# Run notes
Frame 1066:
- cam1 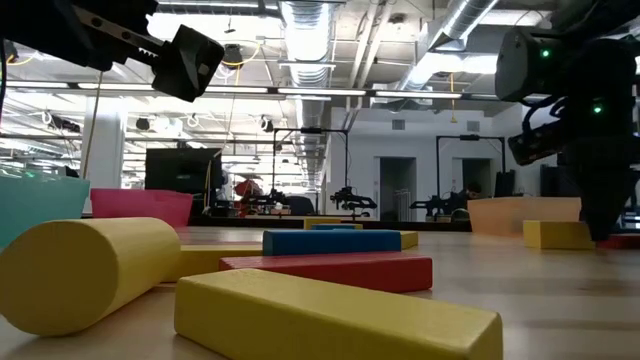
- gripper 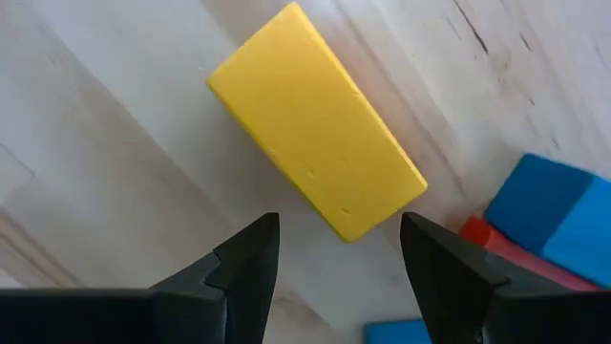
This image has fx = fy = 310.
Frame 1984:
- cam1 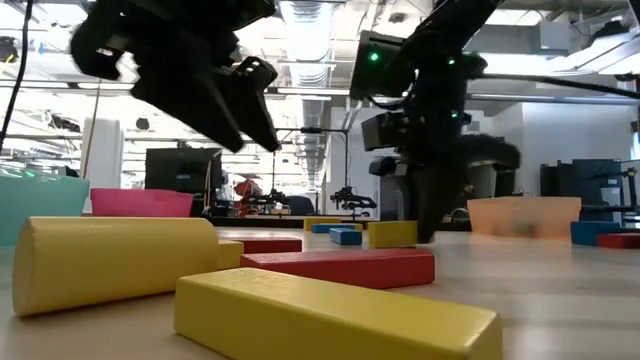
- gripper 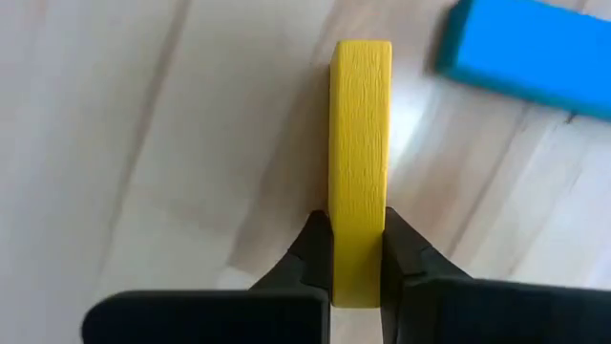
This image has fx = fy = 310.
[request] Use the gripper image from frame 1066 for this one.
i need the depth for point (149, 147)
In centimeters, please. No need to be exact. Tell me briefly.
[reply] The depth is 11 cm.
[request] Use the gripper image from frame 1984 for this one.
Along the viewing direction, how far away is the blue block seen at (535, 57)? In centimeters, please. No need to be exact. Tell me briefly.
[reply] Depth: 9 cm.
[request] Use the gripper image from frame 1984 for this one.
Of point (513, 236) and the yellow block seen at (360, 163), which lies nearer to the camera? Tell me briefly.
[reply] Should be the yellow block seen at (360, 163).
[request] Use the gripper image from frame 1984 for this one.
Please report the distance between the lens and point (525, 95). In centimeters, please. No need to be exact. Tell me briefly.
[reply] Somewhere near 10 cm.
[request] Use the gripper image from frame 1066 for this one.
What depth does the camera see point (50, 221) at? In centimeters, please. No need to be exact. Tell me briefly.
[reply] Depth: 12 cm.
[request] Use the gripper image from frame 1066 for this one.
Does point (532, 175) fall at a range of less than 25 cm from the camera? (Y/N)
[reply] Y
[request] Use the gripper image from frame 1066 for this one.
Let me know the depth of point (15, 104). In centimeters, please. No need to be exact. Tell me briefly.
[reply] Its depth is about 11 cm.
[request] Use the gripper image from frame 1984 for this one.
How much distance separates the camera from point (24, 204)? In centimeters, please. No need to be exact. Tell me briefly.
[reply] It's about 11 cm away.
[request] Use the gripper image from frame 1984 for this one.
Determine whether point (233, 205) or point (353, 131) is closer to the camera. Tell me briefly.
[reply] The closer one is point (353, 131).
